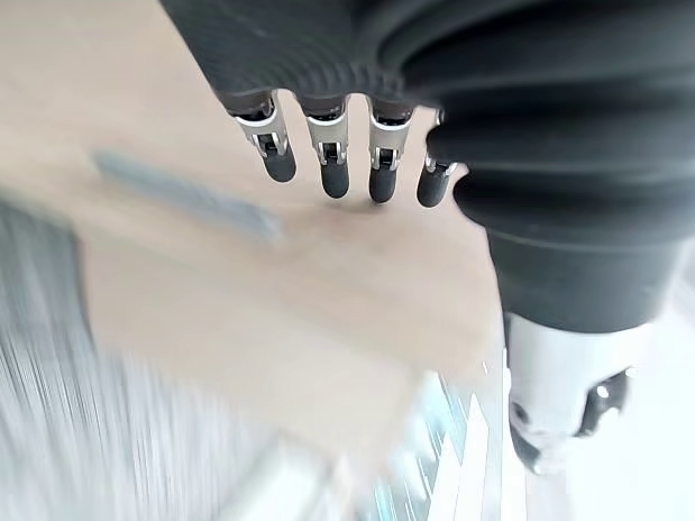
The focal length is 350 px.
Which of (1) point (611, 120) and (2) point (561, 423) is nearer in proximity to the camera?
(1) point (611, 120)

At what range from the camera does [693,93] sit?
4.7cm

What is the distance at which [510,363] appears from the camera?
0.085 m

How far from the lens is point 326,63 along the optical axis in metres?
0.081

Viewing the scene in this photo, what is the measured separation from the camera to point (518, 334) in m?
0.078

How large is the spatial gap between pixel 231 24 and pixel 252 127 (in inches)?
3.22

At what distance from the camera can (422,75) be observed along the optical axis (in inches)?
2.69

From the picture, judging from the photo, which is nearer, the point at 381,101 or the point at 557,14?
the point at 557,14

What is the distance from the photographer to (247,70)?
0.084m

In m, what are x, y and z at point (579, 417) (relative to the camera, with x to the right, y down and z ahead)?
(0.049, 0.033, 0.071)

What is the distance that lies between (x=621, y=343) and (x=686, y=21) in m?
0.051

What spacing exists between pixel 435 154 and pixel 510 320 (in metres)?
0.041

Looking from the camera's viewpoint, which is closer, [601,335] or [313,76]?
[601,335]

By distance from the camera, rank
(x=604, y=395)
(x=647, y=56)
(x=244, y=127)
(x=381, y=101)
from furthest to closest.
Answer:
1. (x=244, y=127)
2. (x=381, y=101)
3. (x=604, y=395)
4. (x=647, y=56)

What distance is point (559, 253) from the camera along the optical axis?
6.1 centimetres

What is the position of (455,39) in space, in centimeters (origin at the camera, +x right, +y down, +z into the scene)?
(1.8, -3.6, 6.0)

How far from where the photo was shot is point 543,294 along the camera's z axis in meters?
0.067

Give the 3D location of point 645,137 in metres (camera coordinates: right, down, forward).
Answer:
(0.042, -0.017, 0.049)

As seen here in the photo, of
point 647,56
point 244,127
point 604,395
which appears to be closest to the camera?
point 647,56

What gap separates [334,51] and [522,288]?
0.063 m

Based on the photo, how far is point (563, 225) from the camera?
0.057 m
